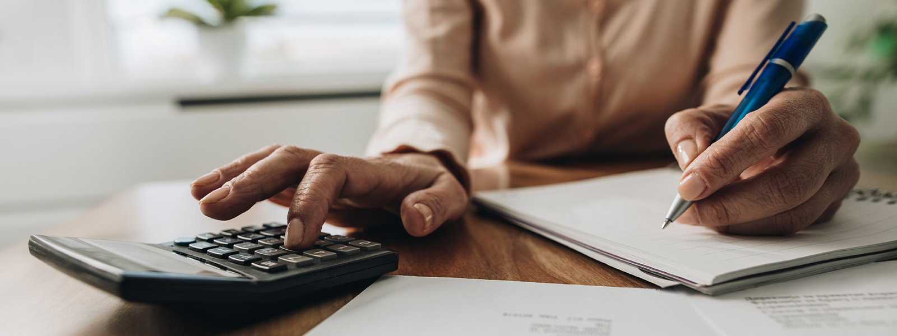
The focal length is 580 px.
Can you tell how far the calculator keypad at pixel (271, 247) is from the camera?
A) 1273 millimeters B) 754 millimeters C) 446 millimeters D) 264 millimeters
D) 264 millimeters
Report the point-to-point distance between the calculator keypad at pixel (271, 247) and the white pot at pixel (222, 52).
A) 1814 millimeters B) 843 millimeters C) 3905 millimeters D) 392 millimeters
B) 843 millimeters
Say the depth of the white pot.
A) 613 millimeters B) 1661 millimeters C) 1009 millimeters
C) 1009 millimeters
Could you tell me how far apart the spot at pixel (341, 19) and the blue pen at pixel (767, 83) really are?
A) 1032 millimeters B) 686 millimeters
A) 1032 millimeters
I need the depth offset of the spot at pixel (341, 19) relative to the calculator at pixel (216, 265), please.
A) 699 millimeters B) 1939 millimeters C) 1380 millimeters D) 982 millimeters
D) 982 millimeters
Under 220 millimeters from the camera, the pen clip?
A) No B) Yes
A) No
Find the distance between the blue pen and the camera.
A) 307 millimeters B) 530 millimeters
A) 307 millimeters
